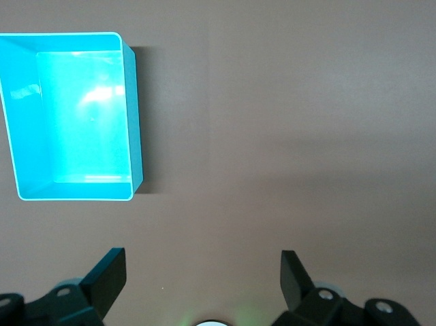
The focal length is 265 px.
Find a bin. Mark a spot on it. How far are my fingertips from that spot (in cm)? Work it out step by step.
Where the fingertips would meet: at (203, 265), depth ≈ 16.4 cm
Bin: at (134, 123), depth ≈ 56.7 cm
Ahead = object depth - fingertip depth = 56.7 - 16.4 = 40.3 cm
Right of the fingertips ≈ -17.4 cm
Down from the fingertips ≈ -15.4 cm
Straight-line distance = √(ahead² + right² + down²) = √(40.3² + (-17.4)² + (-15.4)²) = 46.5 cm
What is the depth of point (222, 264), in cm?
67.7
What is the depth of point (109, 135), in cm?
61.4
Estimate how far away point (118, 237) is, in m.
0.666
